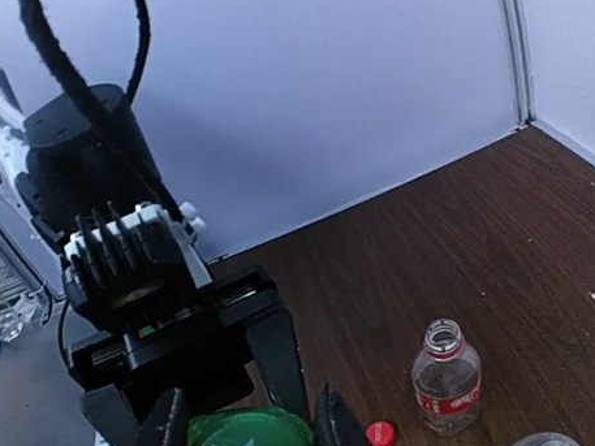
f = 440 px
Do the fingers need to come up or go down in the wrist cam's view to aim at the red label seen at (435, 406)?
Down.

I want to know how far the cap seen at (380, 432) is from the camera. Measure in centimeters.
About 38.0 centimeters.

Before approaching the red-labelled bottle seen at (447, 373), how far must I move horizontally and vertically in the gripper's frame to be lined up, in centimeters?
16.1 centimeters to the right / 17.7 centimeters down.

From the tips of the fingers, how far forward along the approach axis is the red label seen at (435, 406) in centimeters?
About 15.2 centimeters.

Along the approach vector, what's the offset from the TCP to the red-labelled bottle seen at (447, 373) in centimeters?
About 15.4 centimeters.

